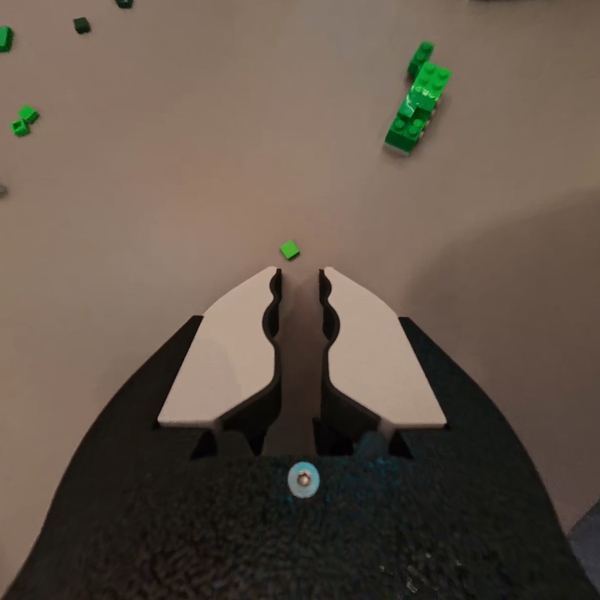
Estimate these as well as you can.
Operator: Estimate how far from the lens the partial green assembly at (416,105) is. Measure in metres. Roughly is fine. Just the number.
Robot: 0.14
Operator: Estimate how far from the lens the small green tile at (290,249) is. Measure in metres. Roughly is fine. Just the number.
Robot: 0.15
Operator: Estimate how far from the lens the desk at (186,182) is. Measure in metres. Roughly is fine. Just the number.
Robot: 0.16
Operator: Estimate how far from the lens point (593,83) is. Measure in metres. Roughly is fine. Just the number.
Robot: 0.16
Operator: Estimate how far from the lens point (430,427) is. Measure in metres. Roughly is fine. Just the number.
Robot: 0.06
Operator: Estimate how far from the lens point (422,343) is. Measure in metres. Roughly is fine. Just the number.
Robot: 0.08
